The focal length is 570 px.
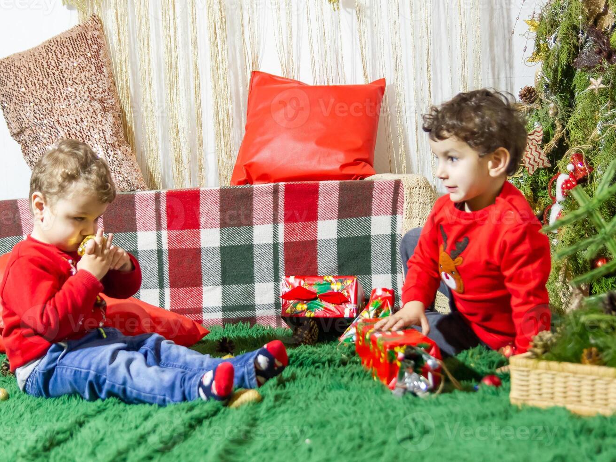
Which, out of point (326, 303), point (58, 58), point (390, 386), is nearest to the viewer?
point (390, 386)

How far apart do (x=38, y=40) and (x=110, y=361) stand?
1.58 meters

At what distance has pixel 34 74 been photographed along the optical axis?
79.0 inches

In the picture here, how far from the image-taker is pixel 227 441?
90 cm

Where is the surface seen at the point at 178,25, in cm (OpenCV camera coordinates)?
(-49, -78, 215)

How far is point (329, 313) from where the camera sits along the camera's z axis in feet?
5.15

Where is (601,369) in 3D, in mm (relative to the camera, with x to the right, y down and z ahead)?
(477, 226, 927)

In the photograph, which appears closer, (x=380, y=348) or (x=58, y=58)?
(x=380, y=348)

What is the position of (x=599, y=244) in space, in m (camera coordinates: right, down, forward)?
(0.53, 0.02, 1.03)

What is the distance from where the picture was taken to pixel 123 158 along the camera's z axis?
2010 millimetres

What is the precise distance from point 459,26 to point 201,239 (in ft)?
3.99

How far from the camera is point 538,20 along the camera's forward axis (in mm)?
1937

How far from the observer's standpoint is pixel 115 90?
2125mm

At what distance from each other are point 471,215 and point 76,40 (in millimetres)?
1579

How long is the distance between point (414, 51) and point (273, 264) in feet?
3.20

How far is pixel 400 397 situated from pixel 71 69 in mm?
1660

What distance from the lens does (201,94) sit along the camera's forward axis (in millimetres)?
2176

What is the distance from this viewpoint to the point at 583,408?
37.6 inches

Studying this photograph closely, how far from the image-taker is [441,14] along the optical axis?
2100 mm

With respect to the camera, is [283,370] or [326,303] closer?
[283,370]

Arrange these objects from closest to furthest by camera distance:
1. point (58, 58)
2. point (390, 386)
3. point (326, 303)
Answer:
1. point (390, 386)
2. point (326, 303)
3. point (58, 58)

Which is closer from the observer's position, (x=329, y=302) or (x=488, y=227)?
(x=488, y=227)

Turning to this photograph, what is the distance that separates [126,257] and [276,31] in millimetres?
1176
